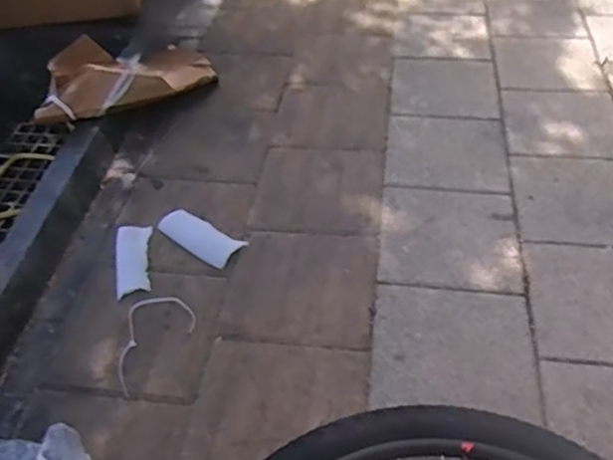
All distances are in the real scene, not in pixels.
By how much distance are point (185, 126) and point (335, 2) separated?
0.66 meters

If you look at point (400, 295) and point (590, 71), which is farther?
point (590, 71)

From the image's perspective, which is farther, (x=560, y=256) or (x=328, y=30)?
(x=328, y=30)

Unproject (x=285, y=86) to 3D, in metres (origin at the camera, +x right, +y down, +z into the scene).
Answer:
(-0.051, -0.342, 1.525)

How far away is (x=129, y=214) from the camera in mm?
1229

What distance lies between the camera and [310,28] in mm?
1719

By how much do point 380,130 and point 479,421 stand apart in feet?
2.41

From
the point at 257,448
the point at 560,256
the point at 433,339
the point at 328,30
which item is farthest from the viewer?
the point at 328,30

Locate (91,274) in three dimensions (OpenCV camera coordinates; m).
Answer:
(-0.375, 0.077, 1.117)

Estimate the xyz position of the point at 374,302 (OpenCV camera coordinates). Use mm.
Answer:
(113, 119, 1061)

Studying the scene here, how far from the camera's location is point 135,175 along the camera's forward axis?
130.3 centimetres

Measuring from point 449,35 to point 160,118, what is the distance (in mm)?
783

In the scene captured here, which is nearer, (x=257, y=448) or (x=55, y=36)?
(x=257, y=448)

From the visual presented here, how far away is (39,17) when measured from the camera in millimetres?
1669

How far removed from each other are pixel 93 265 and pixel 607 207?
3.109ft

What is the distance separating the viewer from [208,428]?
2.964 feet

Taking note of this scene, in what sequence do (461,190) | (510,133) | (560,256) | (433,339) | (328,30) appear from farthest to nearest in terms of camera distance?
(328,30) > (510,133) > (461,190) > (560,256) > (433,339)

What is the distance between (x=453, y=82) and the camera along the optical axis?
150.7 cm

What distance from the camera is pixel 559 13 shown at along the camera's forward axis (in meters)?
1.73

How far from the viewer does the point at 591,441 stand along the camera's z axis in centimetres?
88.3

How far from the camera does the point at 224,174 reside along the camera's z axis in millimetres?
1306

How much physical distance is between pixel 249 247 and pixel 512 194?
0.52m

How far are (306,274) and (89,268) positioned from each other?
0.38 metres
